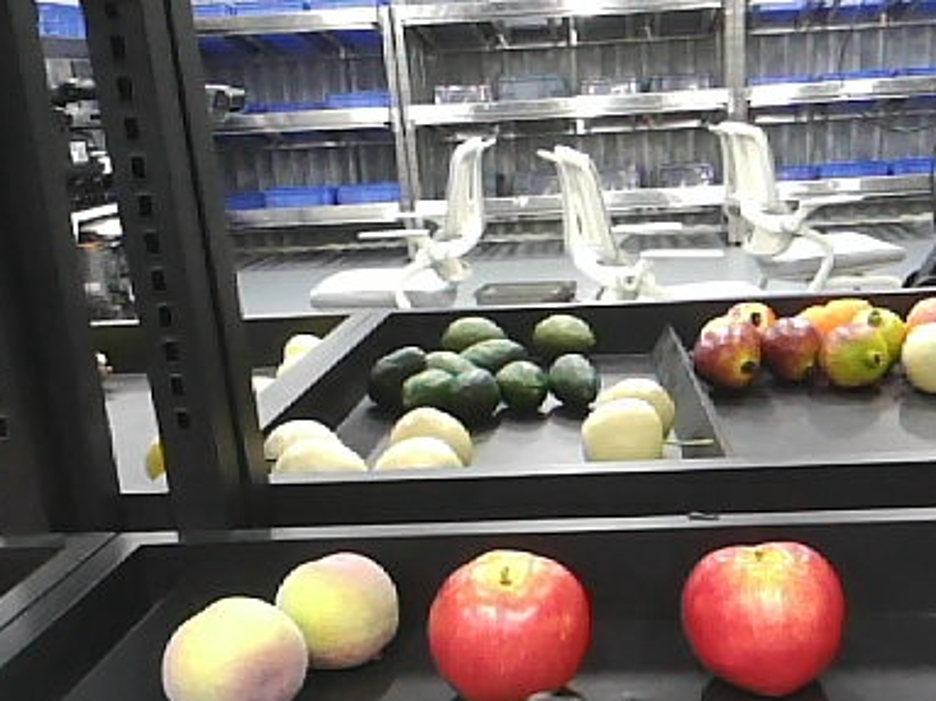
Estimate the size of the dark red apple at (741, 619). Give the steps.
True size ≈ 9.6 cm
Endpoints: (683, 619), (844, 619)
Size in the image = 844 - 683 = 161 px
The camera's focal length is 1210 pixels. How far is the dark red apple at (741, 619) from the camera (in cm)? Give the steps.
Distance from the camera = focal length × true size / size in the image = 1210 × 9.6 / 161 = 72.1 cm
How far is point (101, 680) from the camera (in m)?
0.75
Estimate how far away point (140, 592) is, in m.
0.83
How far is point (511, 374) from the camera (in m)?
1.34
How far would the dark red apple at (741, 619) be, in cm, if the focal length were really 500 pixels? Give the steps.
Distance from the camera = focal length × true size / size in the image = 500 × 9.6 / 161 = 29.8 cm
